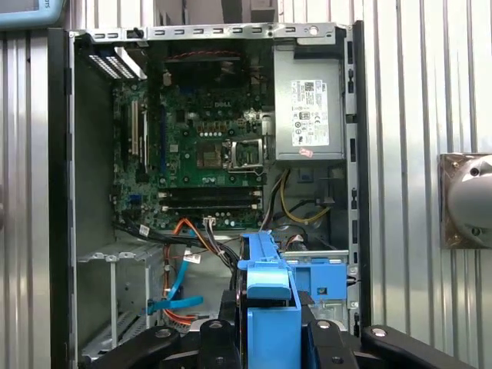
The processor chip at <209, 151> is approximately 3.9 cm in width.
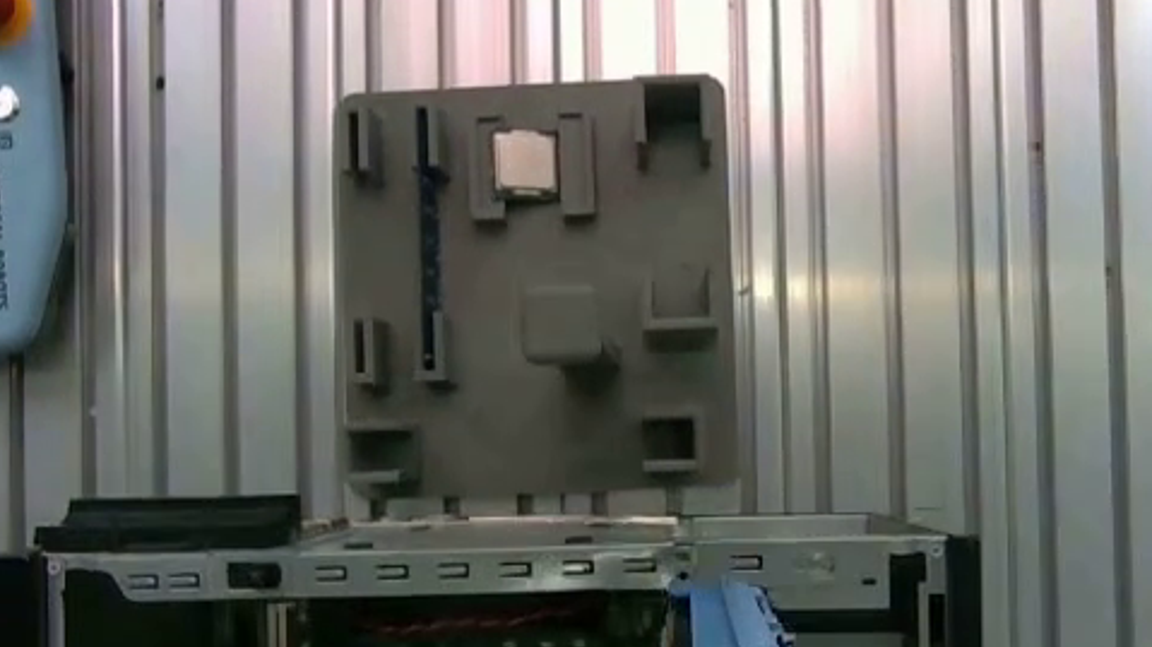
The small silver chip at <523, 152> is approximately 3.2 cm in width.
